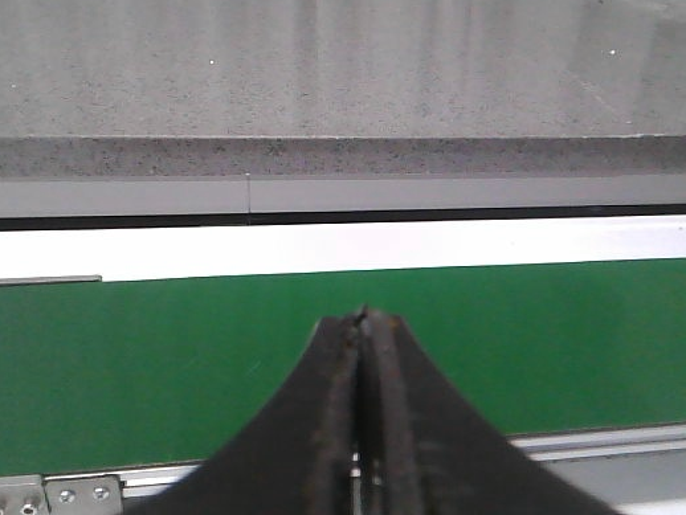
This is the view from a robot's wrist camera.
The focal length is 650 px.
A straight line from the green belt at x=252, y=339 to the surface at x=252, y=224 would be 24.6 cm long.
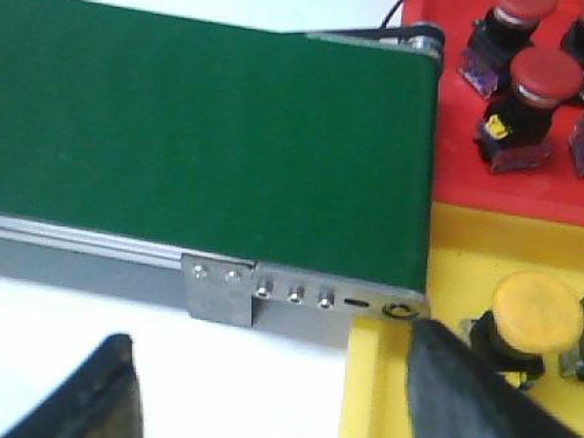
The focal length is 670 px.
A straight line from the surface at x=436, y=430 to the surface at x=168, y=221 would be 23.0 cm long.
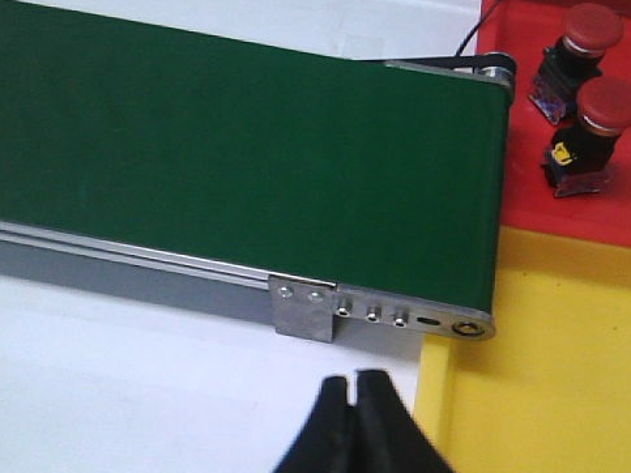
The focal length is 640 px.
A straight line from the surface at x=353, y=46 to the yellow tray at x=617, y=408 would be 31.2 cm long.
